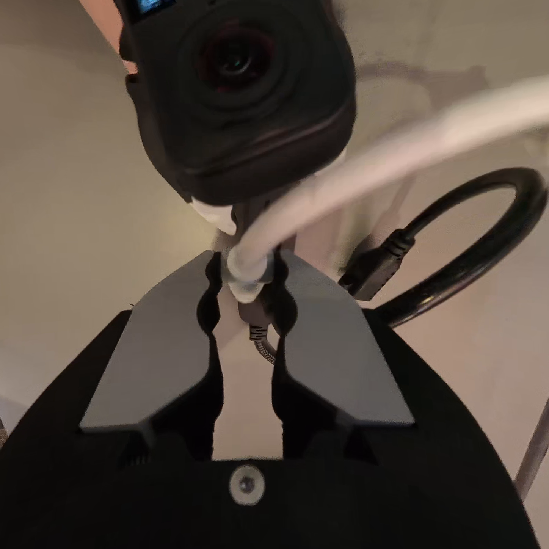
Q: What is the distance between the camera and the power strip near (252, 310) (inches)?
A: 10.1 inches
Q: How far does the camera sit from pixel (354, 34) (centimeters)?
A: 20.9 centimeters
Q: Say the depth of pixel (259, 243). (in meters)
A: 0.094 meters
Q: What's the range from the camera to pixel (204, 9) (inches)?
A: 2.4 inches
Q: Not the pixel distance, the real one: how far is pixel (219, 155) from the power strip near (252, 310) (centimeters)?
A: 20.4 centimeters
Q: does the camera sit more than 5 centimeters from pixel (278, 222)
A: yes
